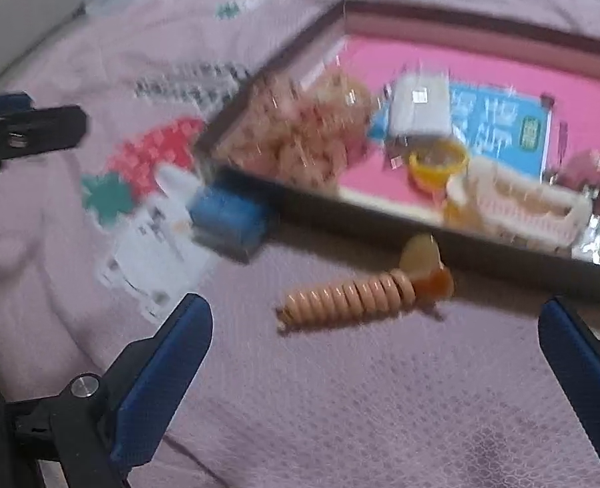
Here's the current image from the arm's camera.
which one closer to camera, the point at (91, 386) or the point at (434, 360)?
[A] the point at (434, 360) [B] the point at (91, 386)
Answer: B
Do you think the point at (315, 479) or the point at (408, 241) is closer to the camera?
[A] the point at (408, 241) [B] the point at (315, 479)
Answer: B
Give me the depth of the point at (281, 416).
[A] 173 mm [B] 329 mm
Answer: A
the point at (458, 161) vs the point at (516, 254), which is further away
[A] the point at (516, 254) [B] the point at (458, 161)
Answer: B
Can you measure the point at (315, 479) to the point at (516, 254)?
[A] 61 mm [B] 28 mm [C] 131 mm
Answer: C
